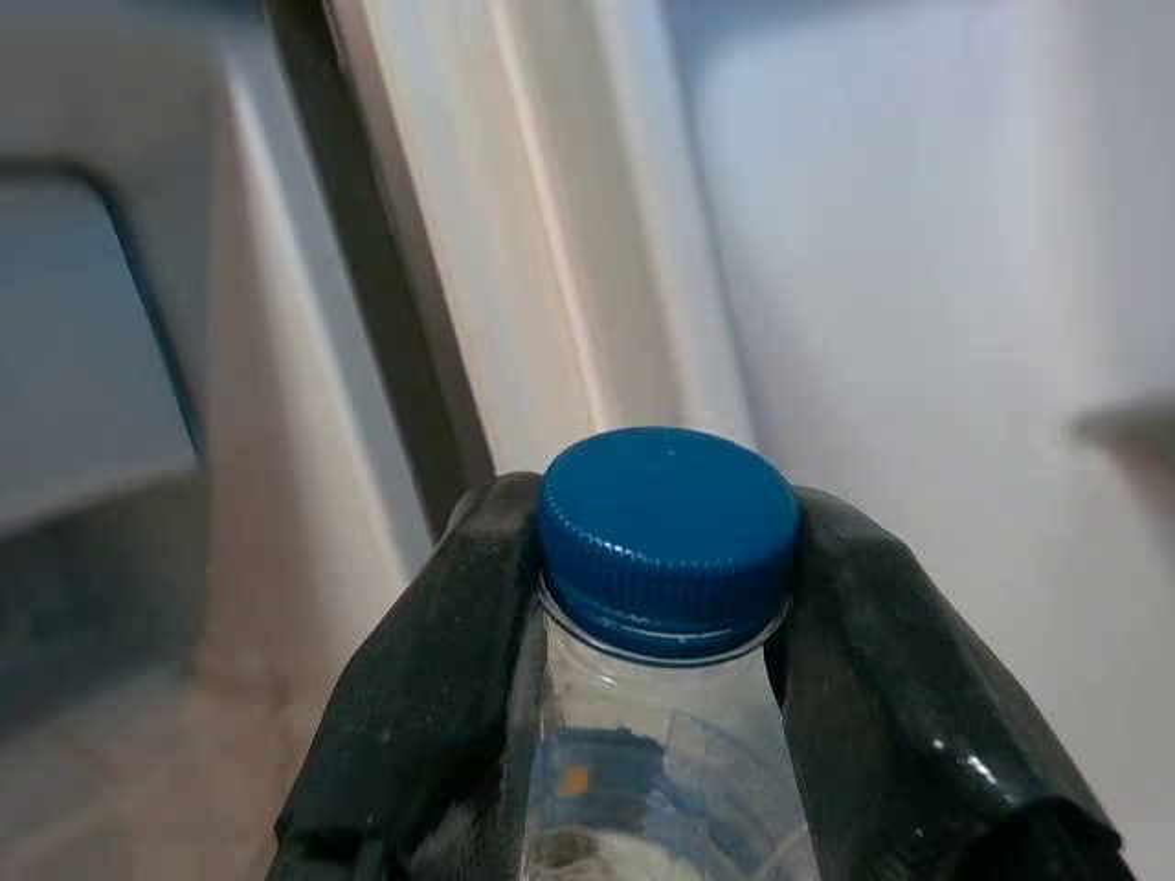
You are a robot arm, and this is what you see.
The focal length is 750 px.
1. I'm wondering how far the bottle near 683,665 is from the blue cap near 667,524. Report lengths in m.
0.015 meters
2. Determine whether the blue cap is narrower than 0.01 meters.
Nope
